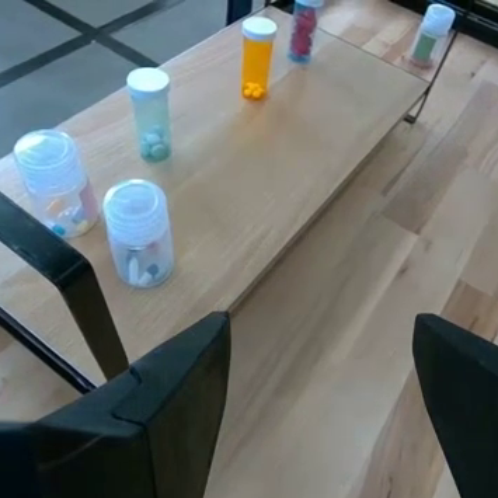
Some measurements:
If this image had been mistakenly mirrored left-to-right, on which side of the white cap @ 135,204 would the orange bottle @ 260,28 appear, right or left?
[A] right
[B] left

[B] left

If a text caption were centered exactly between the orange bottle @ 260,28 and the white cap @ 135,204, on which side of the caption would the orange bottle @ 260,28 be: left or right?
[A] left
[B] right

[B] right

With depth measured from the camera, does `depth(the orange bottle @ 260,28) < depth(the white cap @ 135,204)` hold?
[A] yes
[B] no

[B] no

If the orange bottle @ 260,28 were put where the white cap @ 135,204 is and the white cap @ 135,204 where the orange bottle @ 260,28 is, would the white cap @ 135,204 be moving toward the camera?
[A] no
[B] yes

[A] no

